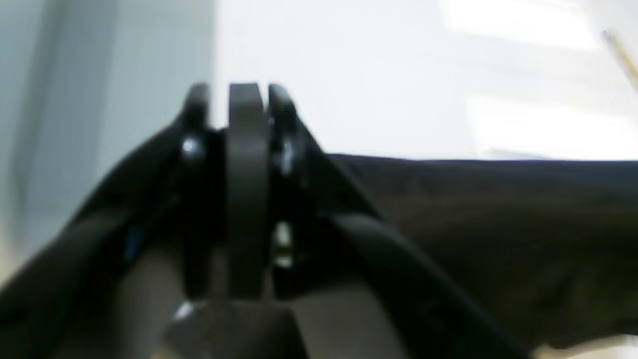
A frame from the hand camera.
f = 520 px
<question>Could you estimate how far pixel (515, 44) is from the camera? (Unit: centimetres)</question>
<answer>66.0 centimetres.</answer>
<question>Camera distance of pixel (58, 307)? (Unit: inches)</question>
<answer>Its depth is about 2.4 inches.</answer>
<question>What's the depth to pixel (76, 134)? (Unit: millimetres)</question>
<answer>468 millimetres from the camera.</answer>
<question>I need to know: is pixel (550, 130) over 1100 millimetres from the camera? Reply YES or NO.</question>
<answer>NO.</answer>
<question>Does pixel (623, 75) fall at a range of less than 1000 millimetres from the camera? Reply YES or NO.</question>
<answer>YES.</answer>
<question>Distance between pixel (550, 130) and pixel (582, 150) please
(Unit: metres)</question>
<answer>Estimated: 0.039 metres.</answer>
